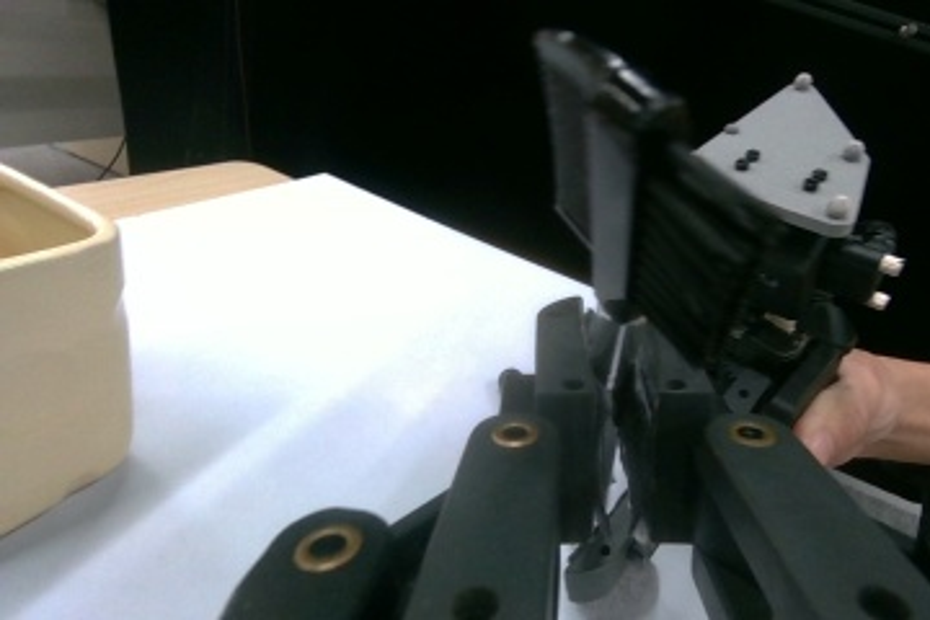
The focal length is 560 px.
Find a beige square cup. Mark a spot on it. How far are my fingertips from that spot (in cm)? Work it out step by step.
Where the fingertips would meet: pixel (596, 347), depth ≈ 11.4 cm
Beige square cup: pixel (65, 396), depth ≈ 19.0 cm
Forward = object depth - fingertip depth = 19.0 - 11.4 = 7.6 cm
Right of the fingertips ≈ -17.5 cm
Down from the fingertips ≈ 2.2 cm
Total distance = √(forward² + right² + down²) = √(7.6² + (-17.5)² + 2.2²) = 19.2 cm
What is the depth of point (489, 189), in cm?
108.9
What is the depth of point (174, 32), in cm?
108.8
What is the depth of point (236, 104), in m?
1.27
